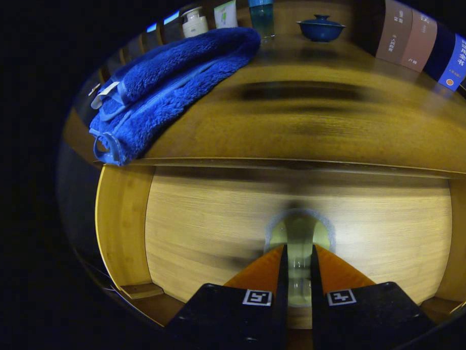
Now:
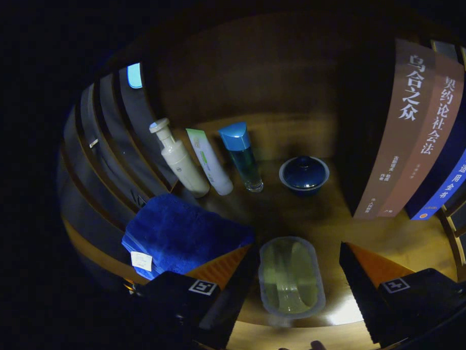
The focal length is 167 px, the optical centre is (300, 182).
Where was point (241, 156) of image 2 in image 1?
[261, 9]
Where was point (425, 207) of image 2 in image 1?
[447, 71]
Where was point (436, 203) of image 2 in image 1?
[456, 68]
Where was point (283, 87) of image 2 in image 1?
out of view
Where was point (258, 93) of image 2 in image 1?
out of view
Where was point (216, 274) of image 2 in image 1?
on the gripper
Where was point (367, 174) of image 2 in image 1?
[383, 15]
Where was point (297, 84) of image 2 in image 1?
out of view
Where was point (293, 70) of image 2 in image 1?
out of view
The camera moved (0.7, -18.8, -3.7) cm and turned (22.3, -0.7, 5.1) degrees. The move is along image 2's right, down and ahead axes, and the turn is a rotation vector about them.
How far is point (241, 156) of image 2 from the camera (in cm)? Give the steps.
Same point in image 1: (261, 9)
Lens distortion: too large to triangulate
Depth ≈ 22.3 cm
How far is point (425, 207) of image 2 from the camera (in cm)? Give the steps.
Same point in image 1: (447, 71)
Lens distortion: too large to triangulate
Depth ≈ 19.0 cm
